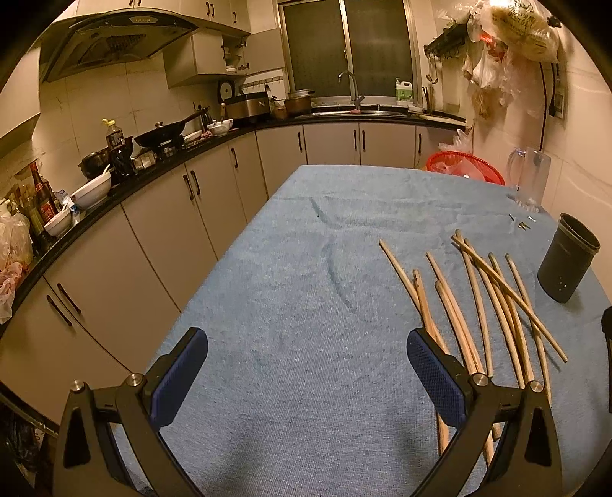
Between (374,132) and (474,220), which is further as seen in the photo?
(374,132)

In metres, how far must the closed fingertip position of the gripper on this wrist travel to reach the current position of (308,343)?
0.080

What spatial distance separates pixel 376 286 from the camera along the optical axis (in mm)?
246

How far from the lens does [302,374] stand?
0.178 metres

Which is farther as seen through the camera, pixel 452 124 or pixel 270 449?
pixel 452 124

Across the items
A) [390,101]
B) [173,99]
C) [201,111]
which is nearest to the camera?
[201,111]

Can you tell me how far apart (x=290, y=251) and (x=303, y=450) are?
236 mm

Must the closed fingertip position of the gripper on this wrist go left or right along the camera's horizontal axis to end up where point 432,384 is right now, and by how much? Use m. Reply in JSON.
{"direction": "right", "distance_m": 0.053}

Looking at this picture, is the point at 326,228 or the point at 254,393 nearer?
the point at 254,393

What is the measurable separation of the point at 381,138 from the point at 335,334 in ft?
4.714

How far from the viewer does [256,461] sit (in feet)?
0.396

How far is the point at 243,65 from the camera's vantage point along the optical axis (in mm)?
1500

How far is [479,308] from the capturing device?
0.198 metres

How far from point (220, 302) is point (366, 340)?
0.160 metres

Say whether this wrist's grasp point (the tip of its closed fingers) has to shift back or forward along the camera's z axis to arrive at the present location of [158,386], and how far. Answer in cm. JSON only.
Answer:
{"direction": "back", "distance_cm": 6.8}

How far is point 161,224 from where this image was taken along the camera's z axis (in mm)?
840

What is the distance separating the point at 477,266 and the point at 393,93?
198.0 centimetres

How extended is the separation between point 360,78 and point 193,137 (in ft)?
4.678

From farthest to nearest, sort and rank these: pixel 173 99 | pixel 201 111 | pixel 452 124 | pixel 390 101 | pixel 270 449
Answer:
1. pixel 390 101
2. pixel 173 99
3. pixel 452 124
4. pixel 201 111
5. pixel 270 449

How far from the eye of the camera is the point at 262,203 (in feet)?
5.649

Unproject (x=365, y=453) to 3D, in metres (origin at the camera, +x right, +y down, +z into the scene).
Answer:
(0.042, 0.134, 0.120)

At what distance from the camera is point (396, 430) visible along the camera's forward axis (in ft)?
0.427

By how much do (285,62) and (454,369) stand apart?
89.35 inches

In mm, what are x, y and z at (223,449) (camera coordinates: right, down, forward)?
(-61, 140, 127)

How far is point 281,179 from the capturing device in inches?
65.00

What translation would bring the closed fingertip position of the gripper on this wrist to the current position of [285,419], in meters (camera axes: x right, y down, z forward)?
(-0.014, 0.083, 0.018)

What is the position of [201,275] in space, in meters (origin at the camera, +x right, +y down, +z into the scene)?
(-0.537, 0.068, 1.137)
